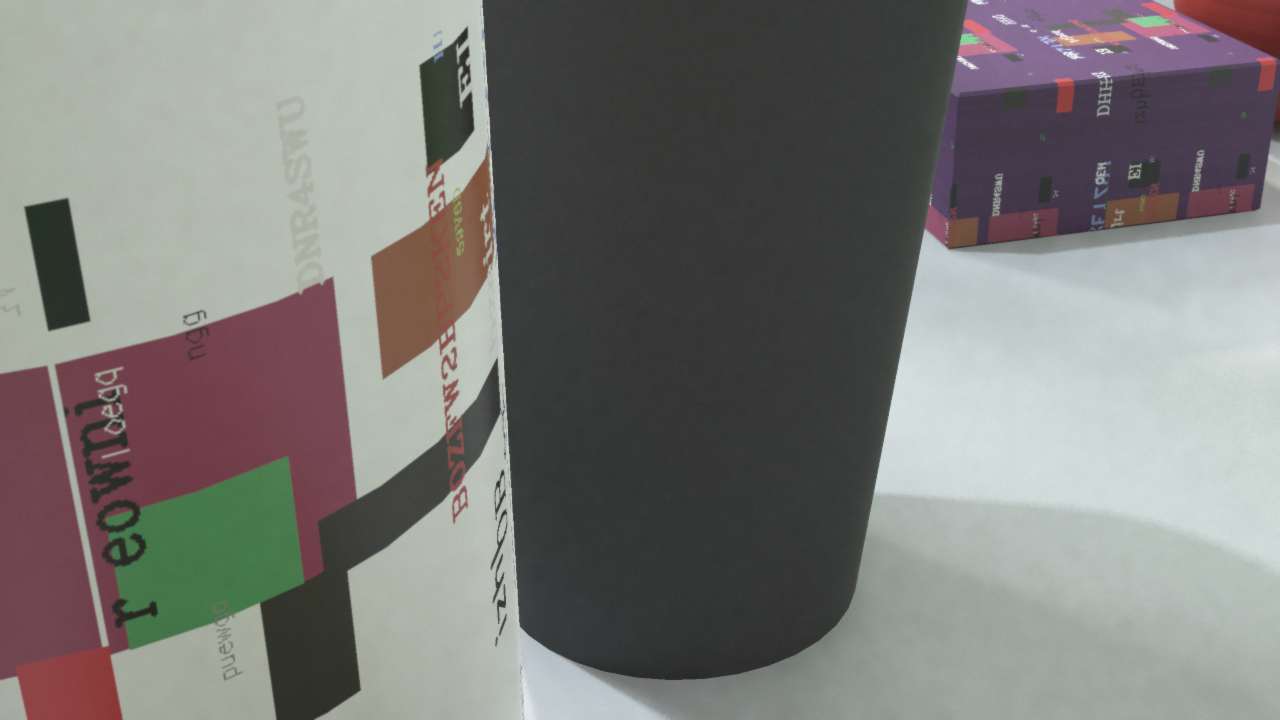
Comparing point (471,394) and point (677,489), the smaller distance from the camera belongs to point (471,394).
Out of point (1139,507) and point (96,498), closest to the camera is point (96,498).
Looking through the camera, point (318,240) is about 11.7 cm away.
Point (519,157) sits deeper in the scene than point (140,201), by 10.5 cm.
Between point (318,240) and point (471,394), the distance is 2.7 cm.
